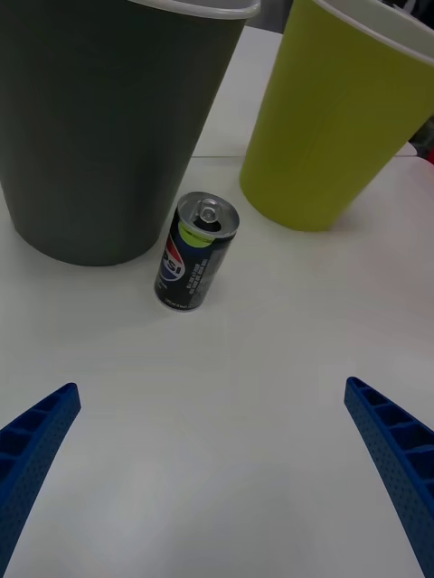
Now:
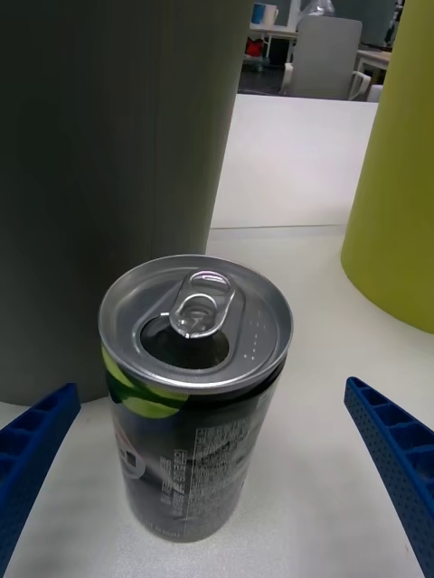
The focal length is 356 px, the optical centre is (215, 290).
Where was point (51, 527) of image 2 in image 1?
[130, 310]
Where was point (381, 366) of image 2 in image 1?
[260, 242]
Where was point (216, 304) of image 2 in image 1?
[214, 211]
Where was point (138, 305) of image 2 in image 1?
[188, 211]
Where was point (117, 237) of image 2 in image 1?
[162, 182]
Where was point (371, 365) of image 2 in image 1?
[256, 242]
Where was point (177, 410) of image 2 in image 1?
[210, 243]
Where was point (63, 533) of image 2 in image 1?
[136, 311]
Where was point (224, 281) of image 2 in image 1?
[215, 203]
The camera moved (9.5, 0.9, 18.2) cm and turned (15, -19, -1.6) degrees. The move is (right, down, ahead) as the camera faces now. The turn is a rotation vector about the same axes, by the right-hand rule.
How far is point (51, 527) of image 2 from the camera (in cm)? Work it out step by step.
Match in image 1: (130, 310)
Lens distortion: small
Corrected for the turn = (130, 310) rotated by (-15, 19, 1.6) degrees = (247, 406)
Shift in x = 247 - 51 = 196 px
Pixels from centre = 247 - 215 = 32 px
Depth = (focal length * move right - pixels from centre * move ahead) / shift = (356 * 9.5 - 32 * 18.2) / 196 = (3382 - 582.4) / 196 = 2799.6 / 196 = 14.3 cm
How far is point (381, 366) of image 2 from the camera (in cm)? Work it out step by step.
Match in image 1: (260, 242)
Lens distortion: small
Corrected for the turn = (260, 242) rotated by (-15, 19, 1.6) degrees = (391, 340)
Shift in y = 340 - 366 = -26 px
Pixels from centre = 340 - 290 = 50 px
Depth = (focal length * move down - pixels from centre * move ahead) / shift = (356 * 0.9 - 50 * 18.2) / (-26) = (320.4 - 910) / (-26) = -589.6 / (-26) = 22.7 cm
